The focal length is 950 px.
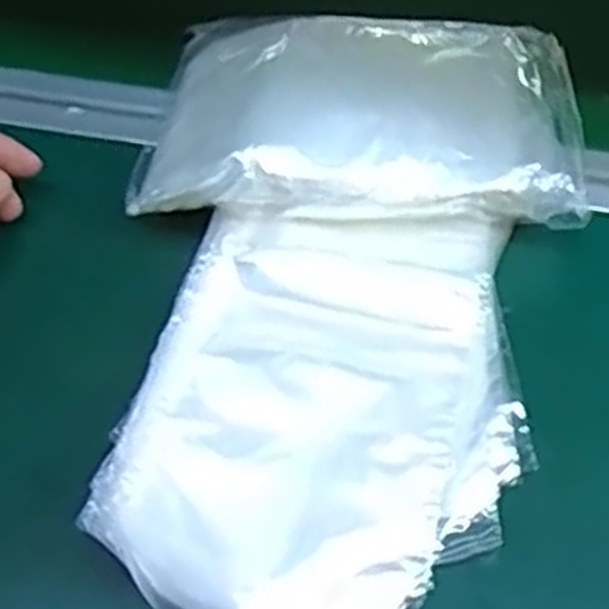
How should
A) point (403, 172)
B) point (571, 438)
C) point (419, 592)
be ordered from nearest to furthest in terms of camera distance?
point (419, 592), point (571, 438), point (403, 172)

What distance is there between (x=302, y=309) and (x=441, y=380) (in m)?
0.07

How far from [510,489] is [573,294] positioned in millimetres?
99

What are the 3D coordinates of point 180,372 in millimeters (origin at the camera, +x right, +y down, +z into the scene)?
(-46, 25, 377)

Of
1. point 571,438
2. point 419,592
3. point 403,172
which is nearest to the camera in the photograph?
point 419,592

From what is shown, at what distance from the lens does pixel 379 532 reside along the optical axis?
342 millimetres

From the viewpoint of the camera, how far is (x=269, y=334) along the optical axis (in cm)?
39.0

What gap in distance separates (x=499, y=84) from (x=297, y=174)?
112mm

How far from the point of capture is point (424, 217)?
0.41 metres

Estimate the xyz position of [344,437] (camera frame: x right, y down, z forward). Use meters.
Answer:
(0.016, 0.049, 0.363)

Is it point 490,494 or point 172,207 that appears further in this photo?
point 172,207

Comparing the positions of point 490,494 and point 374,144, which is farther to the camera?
point 374,144

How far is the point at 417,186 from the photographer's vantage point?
0.41m

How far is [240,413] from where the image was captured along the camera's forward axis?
0.37 meters

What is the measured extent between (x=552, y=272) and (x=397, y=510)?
134mm

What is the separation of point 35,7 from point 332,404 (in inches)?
20.58

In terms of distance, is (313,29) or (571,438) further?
(313,29)

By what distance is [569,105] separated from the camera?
1.438ft

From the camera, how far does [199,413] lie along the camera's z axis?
1.204 feet

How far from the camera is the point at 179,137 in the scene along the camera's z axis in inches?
17.94

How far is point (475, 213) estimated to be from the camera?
41.4 cm

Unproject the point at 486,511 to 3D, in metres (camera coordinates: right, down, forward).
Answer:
(0.066, 0.074, 0.346)

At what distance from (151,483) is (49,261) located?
151 mm
